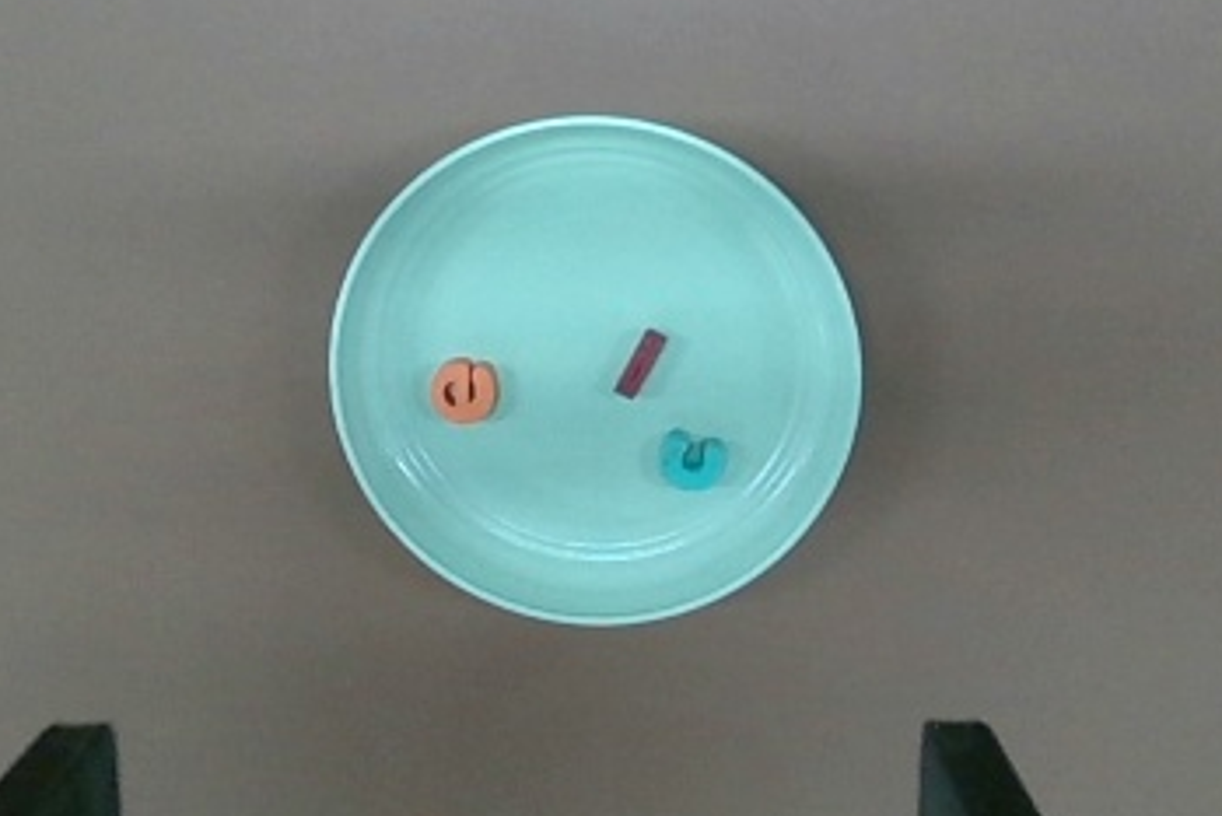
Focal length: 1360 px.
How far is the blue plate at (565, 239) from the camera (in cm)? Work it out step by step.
Actual size ≈ 19.7 cm
Edge pixels: (330, 371), (859, 371)
Size in the image = 859 - 330 = 529 px
Depth = focal length * actual size / size in the image = 1360 * 19.7 / 529 = 50.6 cm
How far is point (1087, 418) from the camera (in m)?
0.526
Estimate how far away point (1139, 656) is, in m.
0.546
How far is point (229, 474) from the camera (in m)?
0.544
